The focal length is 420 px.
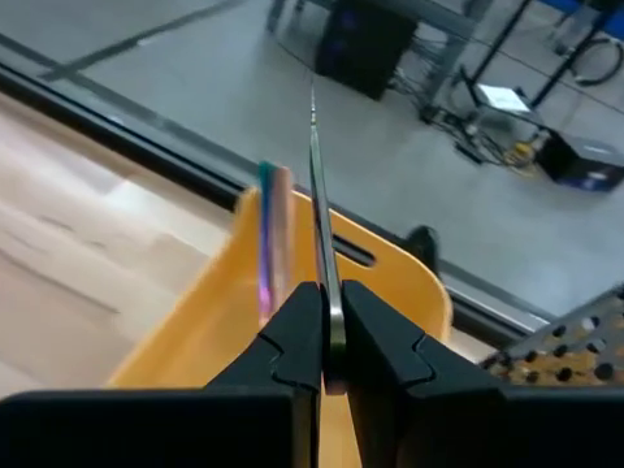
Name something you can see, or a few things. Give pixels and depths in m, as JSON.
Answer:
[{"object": "purple stick", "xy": [264, 248], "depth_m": 0.245}]

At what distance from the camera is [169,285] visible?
11.40 inches

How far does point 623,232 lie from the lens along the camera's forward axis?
259.6 cm

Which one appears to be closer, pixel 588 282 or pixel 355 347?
pixel 355 347

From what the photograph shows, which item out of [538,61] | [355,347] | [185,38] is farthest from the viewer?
[538,61]

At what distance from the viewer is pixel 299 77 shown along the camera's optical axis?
8.300 feet

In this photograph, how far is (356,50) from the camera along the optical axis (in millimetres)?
2486

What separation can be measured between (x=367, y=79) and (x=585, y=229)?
153.6cm

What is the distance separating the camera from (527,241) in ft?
7.13

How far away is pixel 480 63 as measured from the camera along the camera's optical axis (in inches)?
118.87

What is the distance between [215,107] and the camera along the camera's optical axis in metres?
2.03

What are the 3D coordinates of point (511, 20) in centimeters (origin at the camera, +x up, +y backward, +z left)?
(139.8, -278.3, -130.3)

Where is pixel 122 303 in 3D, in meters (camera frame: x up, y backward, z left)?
(-0.045, -0.269, 0.122)

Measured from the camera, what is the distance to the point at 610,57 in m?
2.60

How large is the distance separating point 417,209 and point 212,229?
179.8 cm

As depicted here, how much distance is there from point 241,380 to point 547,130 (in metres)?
3.24

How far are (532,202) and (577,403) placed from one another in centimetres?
273.3

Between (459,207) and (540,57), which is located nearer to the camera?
(459,207)
